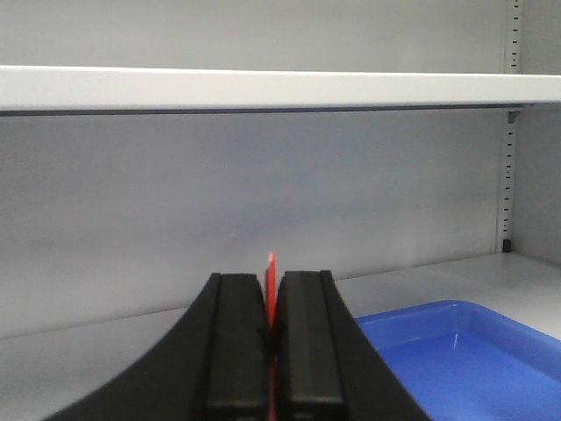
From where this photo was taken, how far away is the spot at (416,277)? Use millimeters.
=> 685
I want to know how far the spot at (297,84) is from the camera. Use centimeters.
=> 23.4
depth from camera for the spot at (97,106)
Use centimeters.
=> 20.0
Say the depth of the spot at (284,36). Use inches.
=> 23.8
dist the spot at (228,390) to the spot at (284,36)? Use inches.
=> 23.2
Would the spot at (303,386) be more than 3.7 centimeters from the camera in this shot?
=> yes
